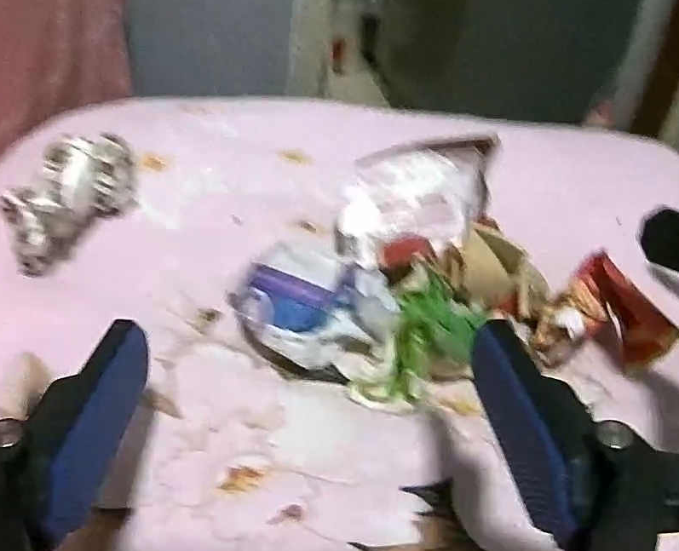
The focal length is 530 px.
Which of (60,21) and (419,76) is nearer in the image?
(60,21)

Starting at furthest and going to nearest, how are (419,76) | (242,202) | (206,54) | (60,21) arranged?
(419,76)
(206,54)
(60,21)
(242,202)

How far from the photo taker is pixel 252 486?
129mm

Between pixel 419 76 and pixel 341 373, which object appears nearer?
pixel 341 373

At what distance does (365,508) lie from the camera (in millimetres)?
129

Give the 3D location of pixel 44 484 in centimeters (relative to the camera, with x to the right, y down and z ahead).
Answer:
(-4.2, 3.3, 6.4)

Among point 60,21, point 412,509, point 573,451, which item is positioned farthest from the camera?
point 60,21

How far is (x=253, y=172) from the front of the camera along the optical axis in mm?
229

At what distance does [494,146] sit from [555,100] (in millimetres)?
1108

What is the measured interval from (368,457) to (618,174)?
0.811 feet

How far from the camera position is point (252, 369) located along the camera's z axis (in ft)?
0.516

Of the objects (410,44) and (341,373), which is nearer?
(341,373)

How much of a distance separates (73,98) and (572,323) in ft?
1.211

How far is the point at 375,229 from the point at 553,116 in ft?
3.803

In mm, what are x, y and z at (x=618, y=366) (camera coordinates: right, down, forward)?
(105, 38, 177)

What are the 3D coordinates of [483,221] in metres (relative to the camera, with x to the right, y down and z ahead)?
(0.058, -0.020, 0.205)

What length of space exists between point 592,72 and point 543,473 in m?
1.285

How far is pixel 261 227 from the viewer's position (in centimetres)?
20.6

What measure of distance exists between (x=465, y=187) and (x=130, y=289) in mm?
132

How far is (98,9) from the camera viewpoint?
36.5cm

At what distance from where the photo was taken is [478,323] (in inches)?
6.38

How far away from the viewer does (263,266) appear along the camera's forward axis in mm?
162

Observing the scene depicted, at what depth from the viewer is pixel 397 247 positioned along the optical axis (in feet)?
0.607
